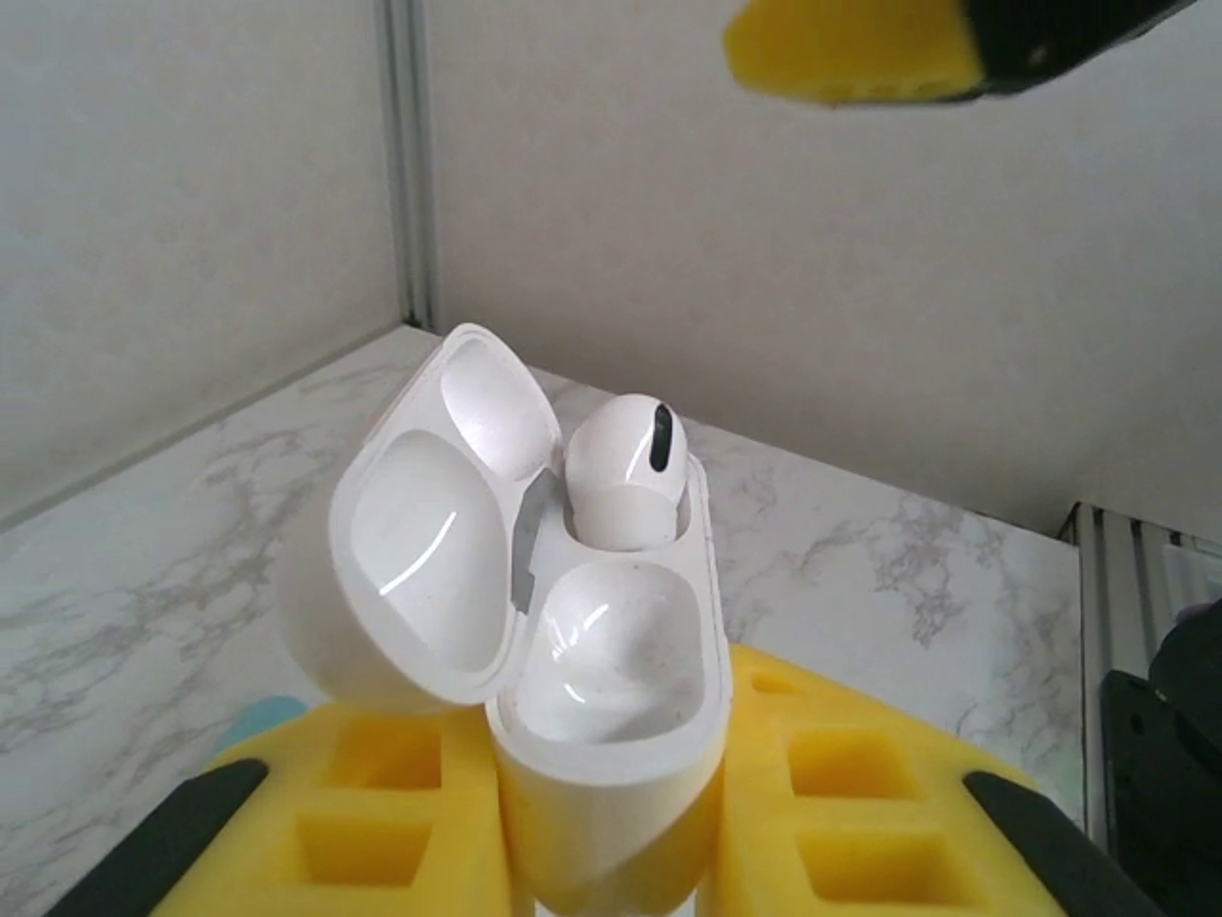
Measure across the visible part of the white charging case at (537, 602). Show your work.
True size ≈ 4.3 cm
Edges: (367, 435), (715, 776)
Size in pixels = √((715 - 367)² + (776 - 435)²) = 487 px
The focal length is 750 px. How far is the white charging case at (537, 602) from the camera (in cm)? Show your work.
Depth = focal length × true size / size in pixels = 750 × 4.3 / 487 = 6.6 cm
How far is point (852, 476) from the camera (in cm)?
67.9
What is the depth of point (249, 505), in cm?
57.9
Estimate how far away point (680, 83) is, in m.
0.664
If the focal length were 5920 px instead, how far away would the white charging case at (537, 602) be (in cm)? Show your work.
Depth = focal length × true size / size in pixels = 5920 × 4.3 / 487 = 52.3 cm
